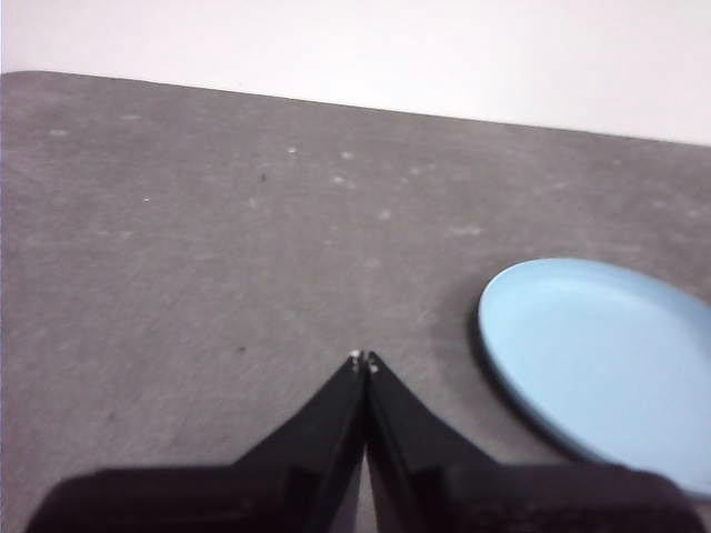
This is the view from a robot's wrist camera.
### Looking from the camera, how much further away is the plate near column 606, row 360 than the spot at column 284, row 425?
Estimated 255 mm.

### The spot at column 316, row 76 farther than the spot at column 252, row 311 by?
Depth difference is 387 mm.

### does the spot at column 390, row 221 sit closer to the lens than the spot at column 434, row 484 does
No.

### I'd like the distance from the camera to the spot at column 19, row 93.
It's about 595 mm away.

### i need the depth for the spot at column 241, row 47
Roughly 692 mm from the viewpoint.

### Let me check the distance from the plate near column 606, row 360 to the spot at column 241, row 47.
approx 603 mm

